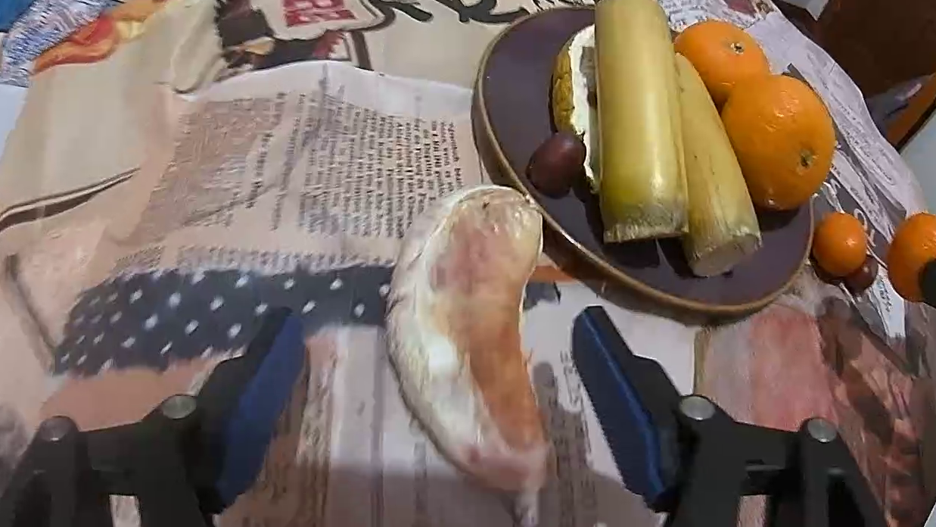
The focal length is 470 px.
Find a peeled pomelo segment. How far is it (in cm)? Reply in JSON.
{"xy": [466, 334], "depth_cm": 13.2}
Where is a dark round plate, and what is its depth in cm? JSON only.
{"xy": [507, 85], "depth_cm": 20.8}
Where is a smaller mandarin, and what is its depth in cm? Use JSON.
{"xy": [839, 240], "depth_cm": 16.8}
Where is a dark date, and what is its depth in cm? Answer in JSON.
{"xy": [551, 164], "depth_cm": 17.5}
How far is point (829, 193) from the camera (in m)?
0.213
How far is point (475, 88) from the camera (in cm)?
20.4
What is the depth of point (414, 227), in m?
0.155
